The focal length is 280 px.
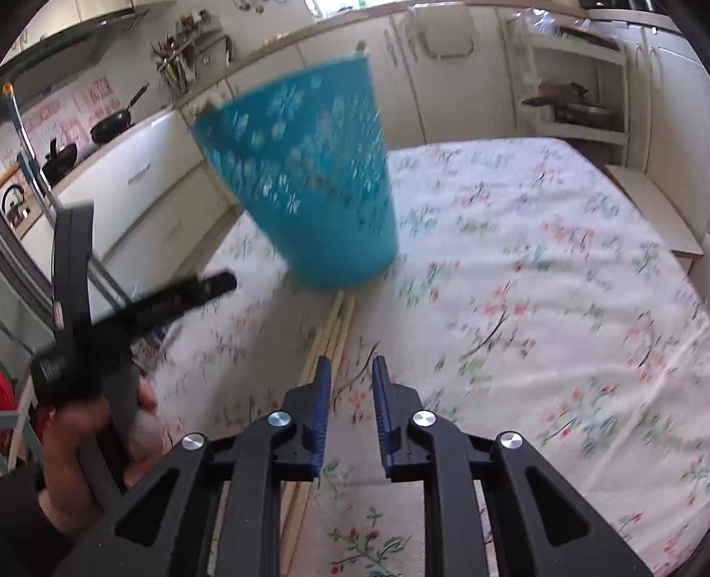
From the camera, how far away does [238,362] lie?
19.8 cm

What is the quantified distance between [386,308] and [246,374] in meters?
0.112

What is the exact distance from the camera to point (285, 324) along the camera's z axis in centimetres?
21.3

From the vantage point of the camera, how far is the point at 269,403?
16.7 cm

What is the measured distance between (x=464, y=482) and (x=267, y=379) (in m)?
0.157

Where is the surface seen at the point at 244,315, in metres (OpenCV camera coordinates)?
(-0.097, 0.023, 0.234)

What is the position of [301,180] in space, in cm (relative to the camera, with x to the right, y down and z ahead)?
(-3.0, -6.1, 15.0)

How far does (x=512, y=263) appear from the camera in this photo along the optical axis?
7.35 inches

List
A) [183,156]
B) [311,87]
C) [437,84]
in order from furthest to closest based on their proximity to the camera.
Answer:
[183,156]
[437,84]
[311,87]

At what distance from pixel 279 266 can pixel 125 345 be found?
174 mm

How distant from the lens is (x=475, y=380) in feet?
0.456

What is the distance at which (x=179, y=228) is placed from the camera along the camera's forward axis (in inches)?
45.70

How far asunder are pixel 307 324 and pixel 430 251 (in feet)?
0.372

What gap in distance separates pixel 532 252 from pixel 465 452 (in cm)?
18.1

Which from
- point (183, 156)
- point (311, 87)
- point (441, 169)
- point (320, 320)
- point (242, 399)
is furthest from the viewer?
point (183, 156)

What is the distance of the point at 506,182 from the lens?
258mm

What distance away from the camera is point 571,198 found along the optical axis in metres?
0.213

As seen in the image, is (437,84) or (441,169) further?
(437,84)

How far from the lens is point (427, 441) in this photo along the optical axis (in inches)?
2.75

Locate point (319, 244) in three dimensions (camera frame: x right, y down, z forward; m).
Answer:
(-0.024, -0.030, 0.187)

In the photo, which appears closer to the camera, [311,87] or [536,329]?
[311,87]

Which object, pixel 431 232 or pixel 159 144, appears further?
pixel 159 144

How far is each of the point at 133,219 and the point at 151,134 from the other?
1.330ft
